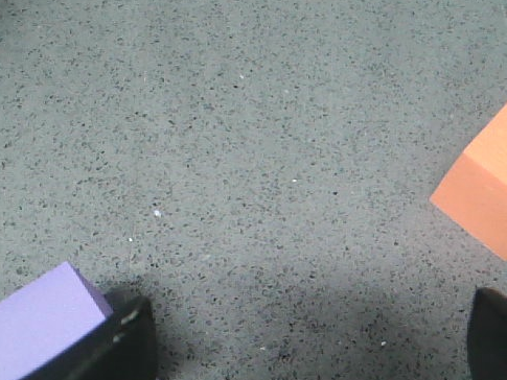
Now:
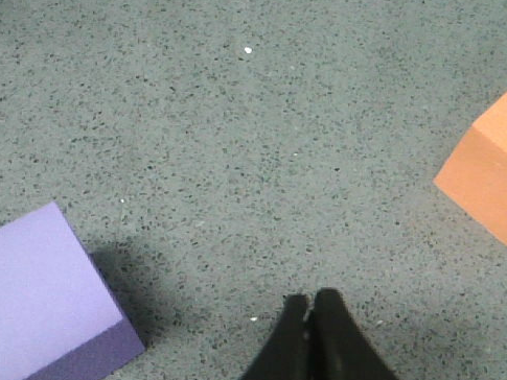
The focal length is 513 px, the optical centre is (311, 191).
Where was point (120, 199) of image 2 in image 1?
[128, 239]
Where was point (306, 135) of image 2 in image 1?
[304, 160]
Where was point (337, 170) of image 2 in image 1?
[335, 194]
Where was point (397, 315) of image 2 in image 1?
[400, 336]
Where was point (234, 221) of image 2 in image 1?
[239, 253]
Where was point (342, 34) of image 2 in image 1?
[334, 53]
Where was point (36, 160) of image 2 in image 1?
[45, 204]
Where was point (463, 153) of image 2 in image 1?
[456, 176]
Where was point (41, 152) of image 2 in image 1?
[49, 197]
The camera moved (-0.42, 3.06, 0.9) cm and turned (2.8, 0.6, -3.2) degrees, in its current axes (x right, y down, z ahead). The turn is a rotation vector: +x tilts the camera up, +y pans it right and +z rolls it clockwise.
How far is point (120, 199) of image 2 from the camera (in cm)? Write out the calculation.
Match in image 1: (128, 239)
Lens distortion: small
With the camera's turn undone = (128, 239) rotated by (-2.8, -0.6, 3.2) degrees = (118, 254)
Parallax in y = 254 - 199 = 55 px
Pixels from centre = 254 - 191 = 63 px
Depth = (focal length · move down - pixels from centre · move ahead) / parallax = (513 · 3.06 - 63 · 0.9) / 55 = (1569.78 - 56.7) / 55 = 1513.08 / 55 = 27.5 cm
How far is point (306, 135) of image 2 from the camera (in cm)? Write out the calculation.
Match in image 1: (304, 160)
Lens distortion: small
With the camera's turn undone = (304, 160) rotated by (-2.8, -0.6, 3.2) degrees = (300, 185)
Parallax in y = 185 - 135 = 50 px
Pixels from centre = 185 - 191 = -6 px
Depth = (focal length · move down - pixels from centre · move ahead) / parallax = (513 · 3.06 - (-6) · 0.9) / 50 = (1569.78 - (-5.4)) / 50 = 1575.18 / 50 = 31.5 cm
